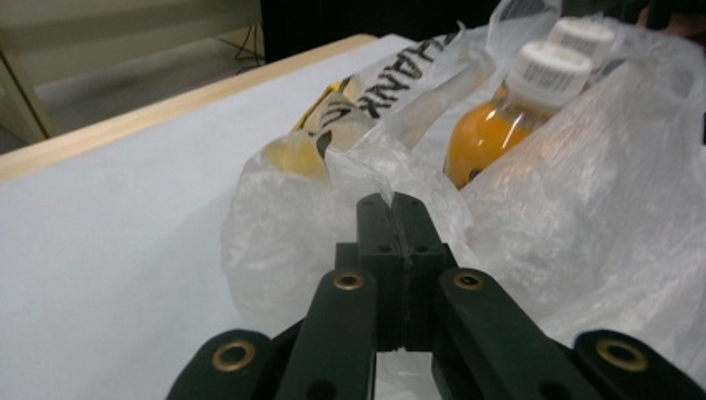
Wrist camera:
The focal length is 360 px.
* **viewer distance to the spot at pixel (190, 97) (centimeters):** 44
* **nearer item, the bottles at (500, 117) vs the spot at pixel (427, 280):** spot at pixel (427, 280)
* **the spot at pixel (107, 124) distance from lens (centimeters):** 38
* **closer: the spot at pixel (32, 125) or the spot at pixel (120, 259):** spot at pixel (120, 259)
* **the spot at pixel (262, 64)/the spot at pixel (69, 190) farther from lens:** spot at pixel (262, 64)
